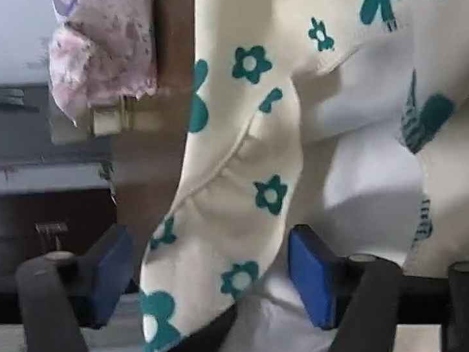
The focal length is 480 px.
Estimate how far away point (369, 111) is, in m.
0.143
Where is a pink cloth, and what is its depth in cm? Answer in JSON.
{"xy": [104, 50], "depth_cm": 41.9}
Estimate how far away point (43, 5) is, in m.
1.721
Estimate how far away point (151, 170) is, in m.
0.509
